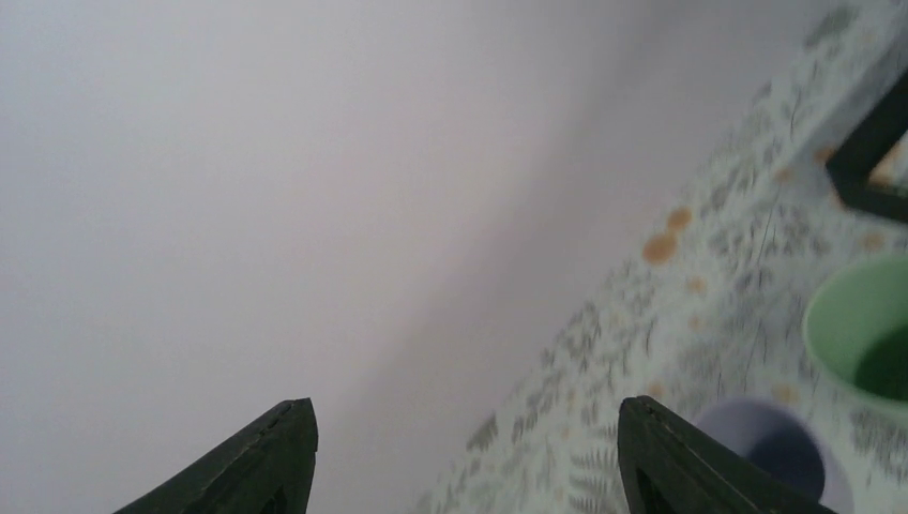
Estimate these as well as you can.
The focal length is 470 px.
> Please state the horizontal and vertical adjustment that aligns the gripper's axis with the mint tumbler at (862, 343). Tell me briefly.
Move 25.5 centimeters right and 10.3 centimeters down.
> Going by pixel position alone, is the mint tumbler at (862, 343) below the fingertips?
No.
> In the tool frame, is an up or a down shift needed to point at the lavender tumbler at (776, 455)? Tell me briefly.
Move down.
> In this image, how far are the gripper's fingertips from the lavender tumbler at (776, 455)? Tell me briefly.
Roughly 34.3 centimeters.
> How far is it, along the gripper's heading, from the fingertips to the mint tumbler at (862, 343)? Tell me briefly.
Looks like 17.4 centimeters.
